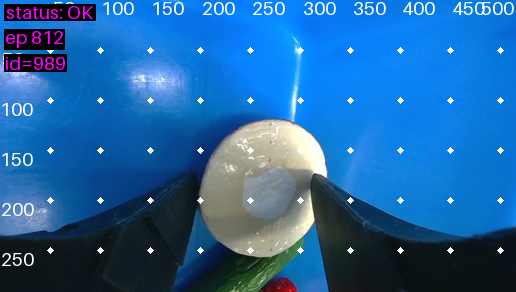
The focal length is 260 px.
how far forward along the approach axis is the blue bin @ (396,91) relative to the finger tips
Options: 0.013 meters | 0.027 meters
0.027 meters
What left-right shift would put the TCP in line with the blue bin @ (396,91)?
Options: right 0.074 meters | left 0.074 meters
right 0.074 meters
